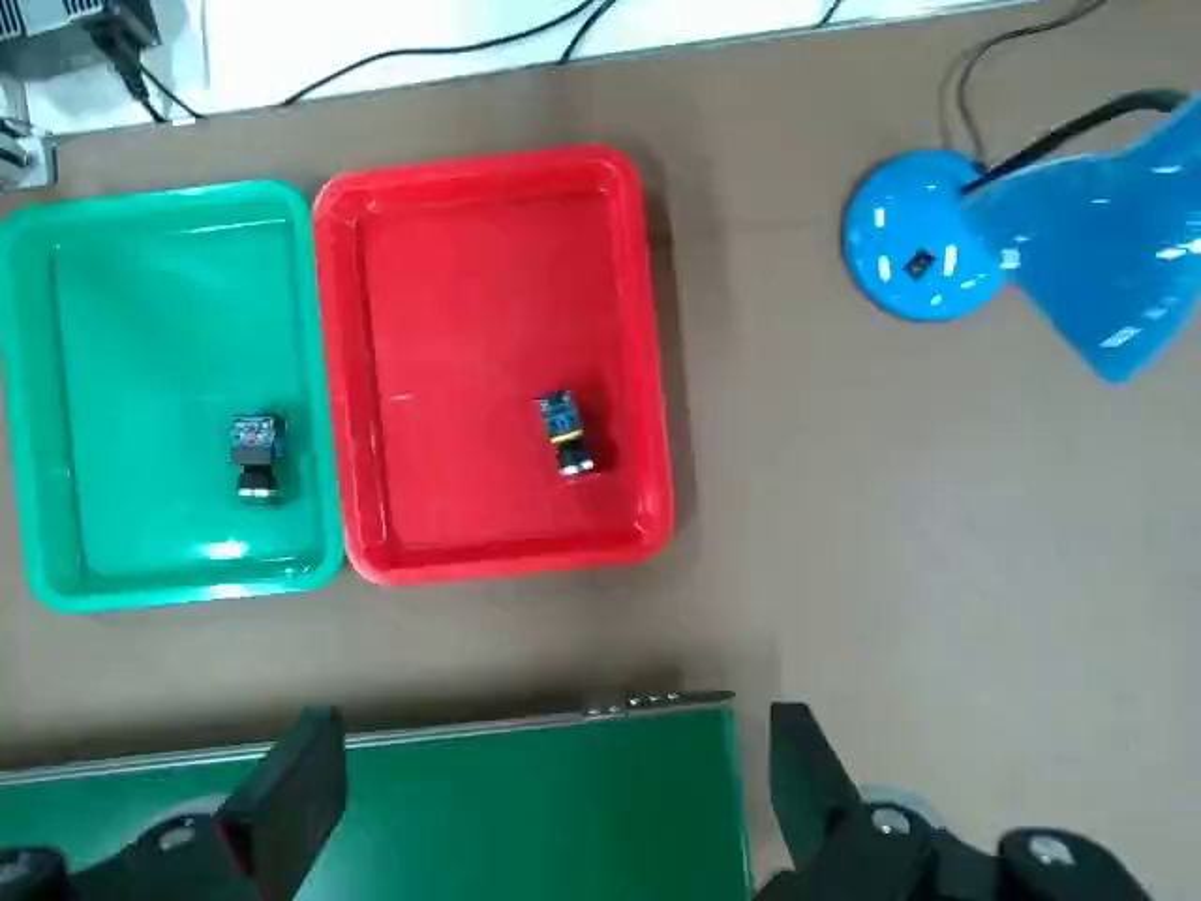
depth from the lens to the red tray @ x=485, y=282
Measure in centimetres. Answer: Roughly 60.3 centimetres.
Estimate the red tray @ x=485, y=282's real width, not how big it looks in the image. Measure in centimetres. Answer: Roughly 26.1 centimetres.
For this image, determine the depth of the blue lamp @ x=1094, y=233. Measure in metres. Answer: Roughly 0.294 metres.
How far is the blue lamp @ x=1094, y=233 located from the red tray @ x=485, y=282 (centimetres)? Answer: Roughly 43.3 centimetres.
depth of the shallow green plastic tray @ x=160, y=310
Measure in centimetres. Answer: Roughly 60.9 centimetres.
